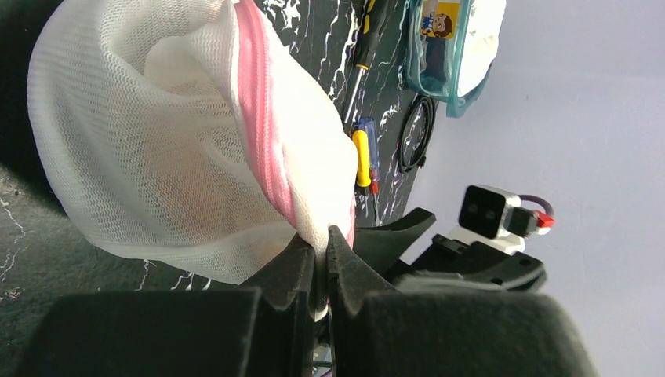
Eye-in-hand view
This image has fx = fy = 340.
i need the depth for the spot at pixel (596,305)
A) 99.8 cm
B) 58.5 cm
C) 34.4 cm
B
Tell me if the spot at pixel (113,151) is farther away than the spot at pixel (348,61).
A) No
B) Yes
A
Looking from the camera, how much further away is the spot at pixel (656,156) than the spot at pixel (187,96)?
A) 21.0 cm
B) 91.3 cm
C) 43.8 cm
C
